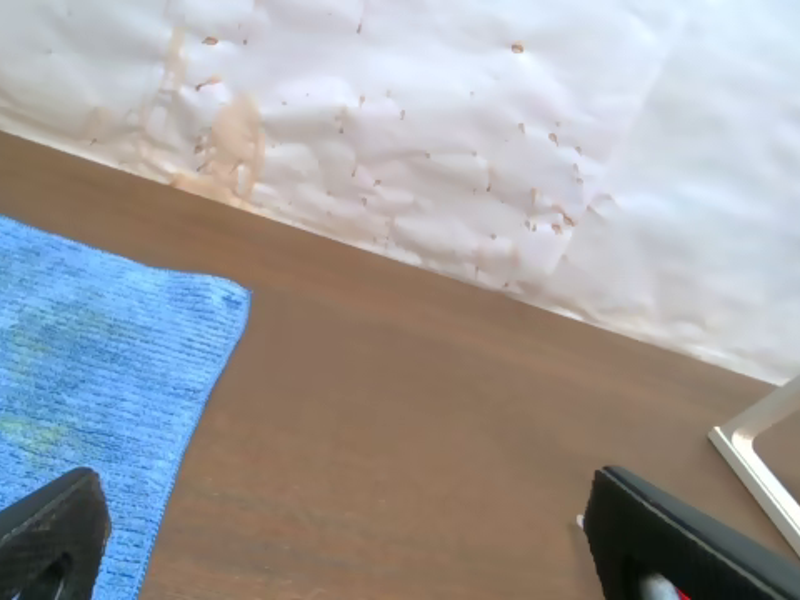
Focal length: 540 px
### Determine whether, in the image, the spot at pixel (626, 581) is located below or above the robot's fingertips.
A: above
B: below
B

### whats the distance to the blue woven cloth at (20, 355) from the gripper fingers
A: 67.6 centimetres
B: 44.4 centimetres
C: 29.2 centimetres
C

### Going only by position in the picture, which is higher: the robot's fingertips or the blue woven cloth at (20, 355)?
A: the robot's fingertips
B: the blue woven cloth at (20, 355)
B

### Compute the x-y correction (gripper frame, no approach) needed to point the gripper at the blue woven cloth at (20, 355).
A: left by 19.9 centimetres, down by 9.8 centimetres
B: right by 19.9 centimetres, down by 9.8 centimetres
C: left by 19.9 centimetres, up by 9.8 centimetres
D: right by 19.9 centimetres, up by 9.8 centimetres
A

